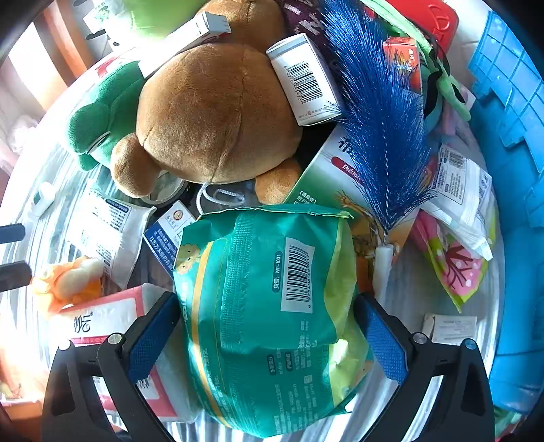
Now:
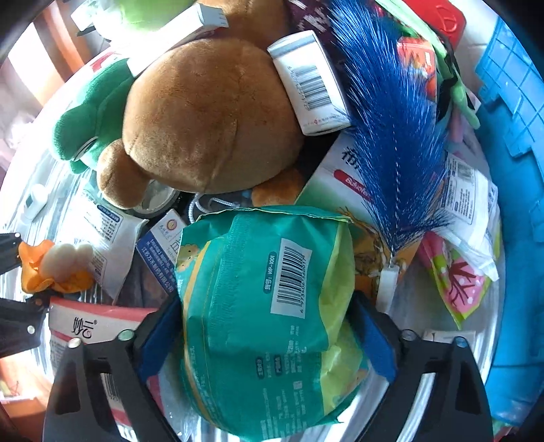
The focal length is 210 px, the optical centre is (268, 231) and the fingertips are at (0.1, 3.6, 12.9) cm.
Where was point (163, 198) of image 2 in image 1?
[170, 191]
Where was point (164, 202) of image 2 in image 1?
[172, 193]
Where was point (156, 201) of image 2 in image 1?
[164, 194]
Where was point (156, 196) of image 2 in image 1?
[164, 190]
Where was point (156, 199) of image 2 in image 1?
[163, 192]
